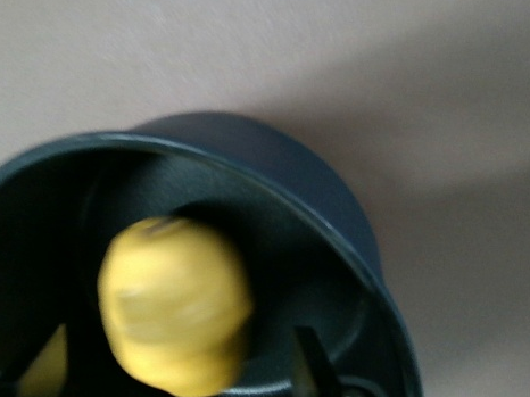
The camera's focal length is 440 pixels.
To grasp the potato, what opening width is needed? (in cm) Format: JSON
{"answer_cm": 6.1}
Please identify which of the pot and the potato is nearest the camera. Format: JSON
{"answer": "pot"}
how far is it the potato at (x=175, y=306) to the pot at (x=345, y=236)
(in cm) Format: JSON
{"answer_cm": 7.6}
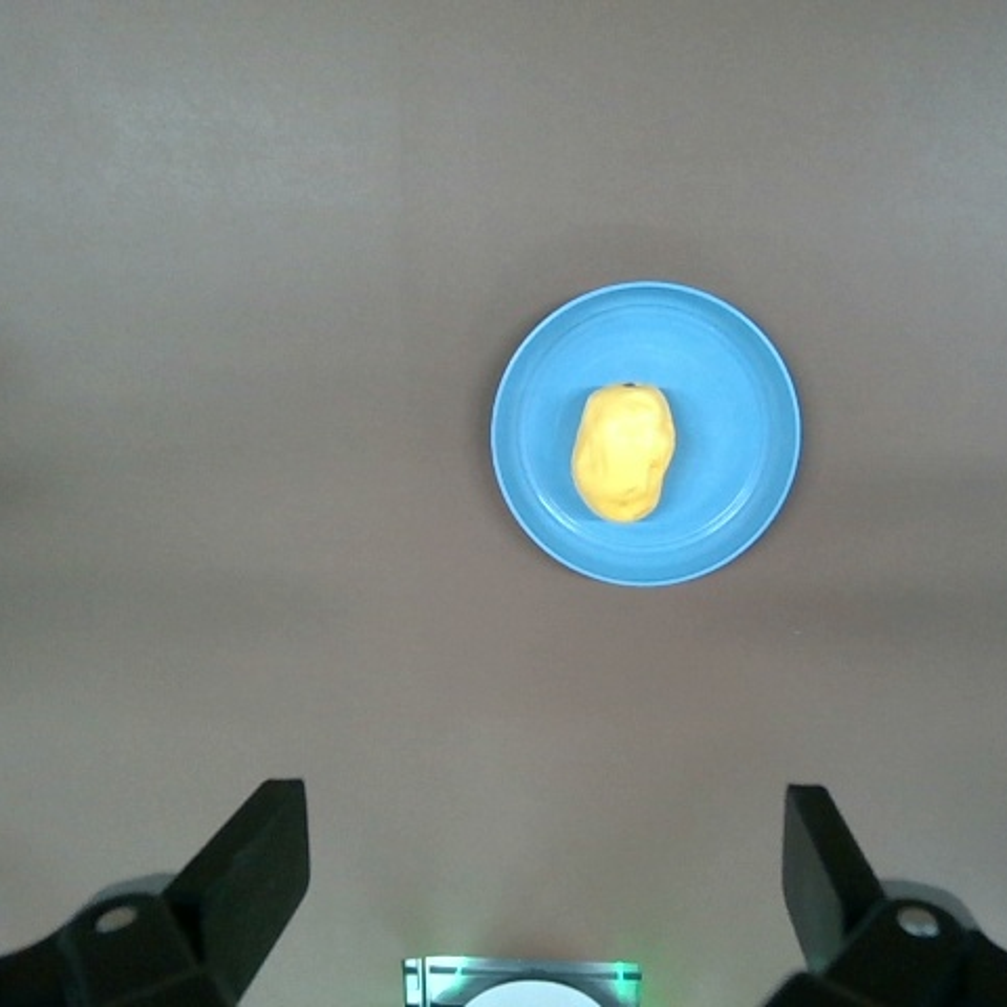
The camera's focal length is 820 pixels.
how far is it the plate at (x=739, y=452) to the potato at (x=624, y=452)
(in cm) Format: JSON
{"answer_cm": 8.7}
